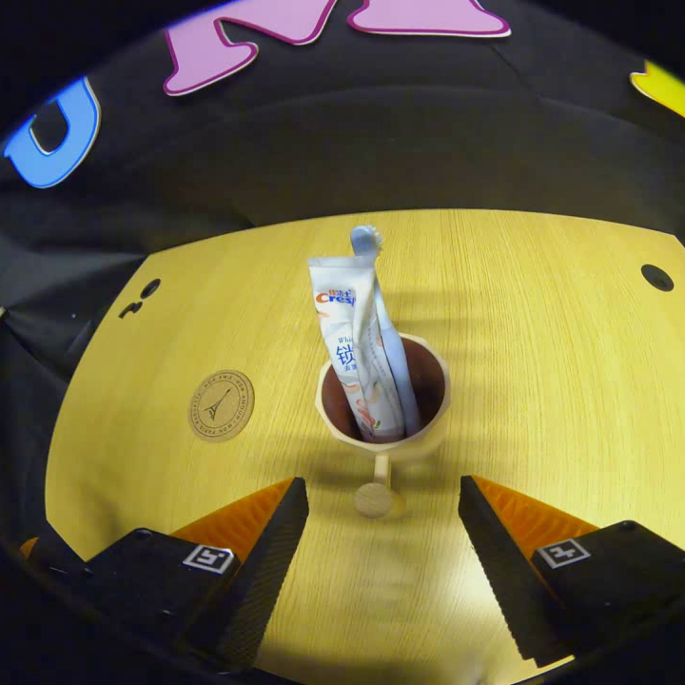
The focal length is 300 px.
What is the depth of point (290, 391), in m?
0.29
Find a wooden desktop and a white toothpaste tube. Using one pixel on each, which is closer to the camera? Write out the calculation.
Wooden desktop: at (576, 381), depth ≈ 23.6 cm
White toothpaste tube: at (352, 342), depth ≈ 16.1 cm
Compare the depths: 16.1 < 23.6
Answer: white toothpaste tube
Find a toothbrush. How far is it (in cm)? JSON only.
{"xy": [390, 352], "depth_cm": 17.4}
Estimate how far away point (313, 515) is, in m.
0.22
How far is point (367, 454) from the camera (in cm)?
15.9
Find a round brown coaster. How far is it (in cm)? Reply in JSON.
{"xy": [221, 405], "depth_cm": 29.8}
